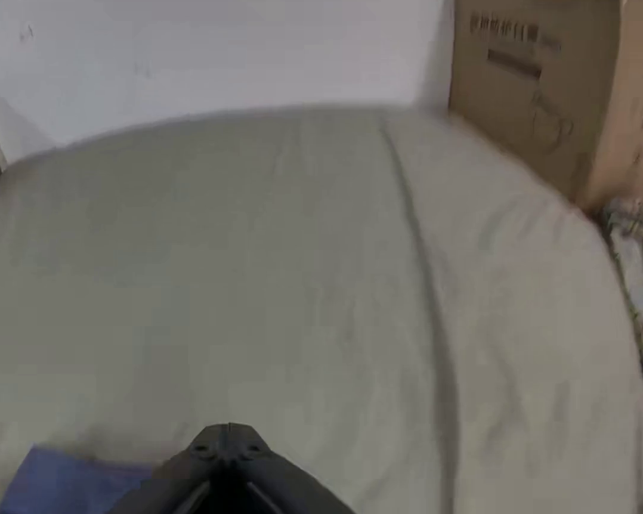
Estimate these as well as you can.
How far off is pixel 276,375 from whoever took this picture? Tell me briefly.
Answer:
That's 27.4 cm.
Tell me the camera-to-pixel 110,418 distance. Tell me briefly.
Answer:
Somewhere near 22.0 cm.
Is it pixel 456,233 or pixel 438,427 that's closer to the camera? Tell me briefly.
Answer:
Pixel 438,427 is closer.
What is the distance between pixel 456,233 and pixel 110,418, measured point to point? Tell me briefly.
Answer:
About 46.1 cm apart.
